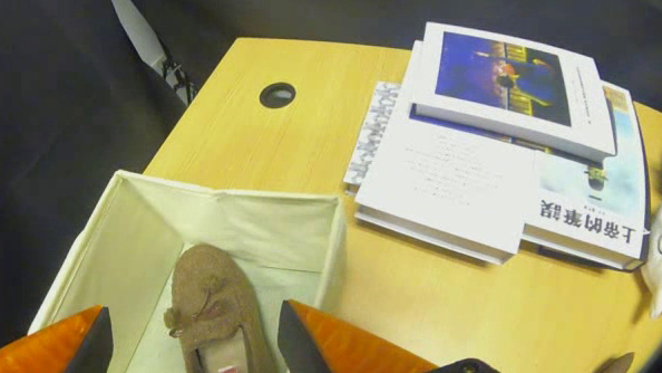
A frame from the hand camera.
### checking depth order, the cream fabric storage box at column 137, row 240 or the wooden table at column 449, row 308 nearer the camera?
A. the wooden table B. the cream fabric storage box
B

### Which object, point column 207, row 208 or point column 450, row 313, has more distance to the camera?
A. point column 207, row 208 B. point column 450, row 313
B

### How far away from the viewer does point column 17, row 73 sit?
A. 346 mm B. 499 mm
B

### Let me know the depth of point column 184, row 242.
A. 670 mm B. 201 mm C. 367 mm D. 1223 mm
C

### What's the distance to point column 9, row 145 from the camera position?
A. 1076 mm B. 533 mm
B

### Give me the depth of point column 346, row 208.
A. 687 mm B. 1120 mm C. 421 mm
C

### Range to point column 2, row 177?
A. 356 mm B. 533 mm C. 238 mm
B

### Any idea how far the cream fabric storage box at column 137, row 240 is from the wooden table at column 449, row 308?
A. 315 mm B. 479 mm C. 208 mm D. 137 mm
A

